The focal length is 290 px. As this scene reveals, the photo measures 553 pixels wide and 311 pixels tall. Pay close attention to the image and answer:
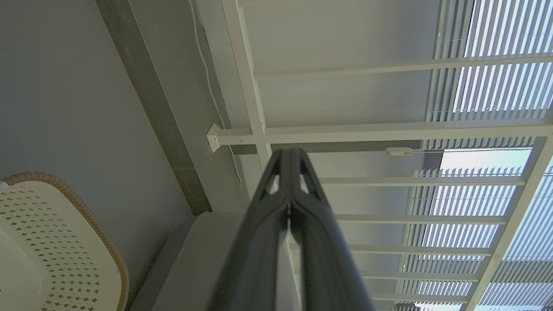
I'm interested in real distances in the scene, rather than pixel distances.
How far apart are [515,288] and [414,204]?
3.076 feet

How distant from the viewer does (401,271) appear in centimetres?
130.1

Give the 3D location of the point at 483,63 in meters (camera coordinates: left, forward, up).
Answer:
(-0.574, 0.766, 0.255)

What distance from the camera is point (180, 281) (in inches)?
24.36

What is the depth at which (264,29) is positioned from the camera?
0.93m

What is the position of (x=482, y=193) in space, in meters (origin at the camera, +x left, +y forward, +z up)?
(-0.706, 0.975, -0.131)

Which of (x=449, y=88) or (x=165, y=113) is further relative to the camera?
(x=449, y=88)

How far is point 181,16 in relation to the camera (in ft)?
2.47

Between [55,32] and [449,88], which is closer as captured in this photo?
[55,32]

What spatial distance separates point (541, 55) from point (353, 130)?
0.53m

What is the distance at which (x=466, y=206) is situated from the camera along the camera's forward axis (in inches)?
40.21

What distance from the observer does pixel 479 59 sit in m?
0.77

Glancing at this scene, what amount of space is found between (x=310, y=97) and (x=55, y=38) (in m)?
0.77

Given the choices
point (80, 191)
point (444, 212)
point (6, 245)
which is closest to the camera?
point (6, 245)

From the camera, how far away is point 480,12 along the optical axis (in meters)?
0.73

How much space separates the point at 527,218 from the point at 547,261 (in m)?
0.35

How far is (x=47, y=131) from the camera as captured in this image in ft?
1.57

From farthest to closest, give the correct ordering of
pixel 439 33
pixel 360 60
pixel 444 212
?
pixel 444 212 → pixel 360 60 → pixel 439 33

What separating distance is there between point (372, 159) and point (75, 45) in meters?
0.99

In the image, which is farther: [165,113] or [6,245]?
[165,113]

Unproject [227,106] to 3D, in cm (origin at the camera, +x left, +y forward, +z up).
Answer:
(18.8, 108.0, 18.7)

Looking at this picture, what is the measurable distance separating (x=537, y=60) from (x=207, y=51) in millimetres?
948

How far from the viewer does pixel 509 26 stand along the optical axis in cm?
73.1
